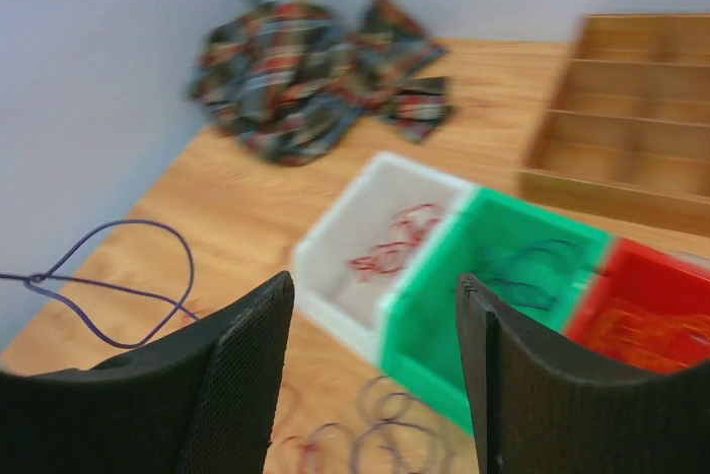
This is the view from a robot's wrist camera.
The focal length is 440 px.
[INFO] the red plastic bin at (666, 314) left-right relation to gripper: right
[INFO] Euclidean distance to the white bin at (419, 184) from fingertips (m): 0.308
